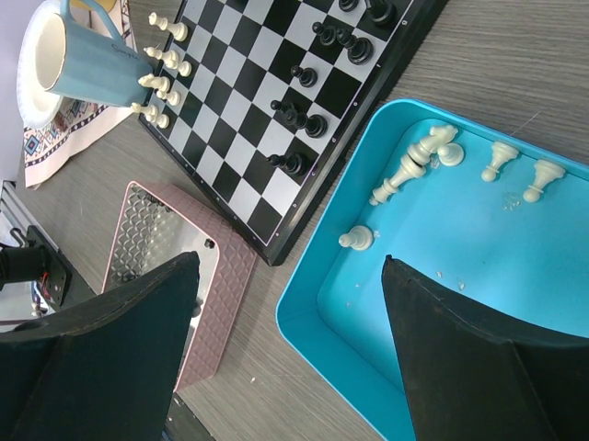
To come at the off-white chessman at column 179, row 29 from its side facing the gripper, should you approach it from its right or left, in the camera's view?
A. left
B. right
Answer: B. right
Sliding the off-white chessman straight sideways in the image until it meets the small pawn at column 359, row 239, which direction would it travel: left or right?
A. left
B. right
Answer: B. right
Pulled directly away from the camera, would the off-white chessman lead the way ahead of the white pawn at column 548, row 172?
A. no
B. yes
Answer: B. yes
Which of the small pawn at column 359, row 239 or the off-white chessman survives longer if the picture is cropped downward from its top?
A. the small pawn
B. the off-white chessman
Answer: A. the small pawn
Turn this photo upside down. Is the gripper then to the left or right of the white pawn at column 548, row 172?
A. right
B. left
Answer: A. right
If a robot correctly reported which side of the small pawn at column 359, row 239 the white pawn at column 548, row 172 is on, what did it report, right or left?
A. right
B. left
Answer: A. right
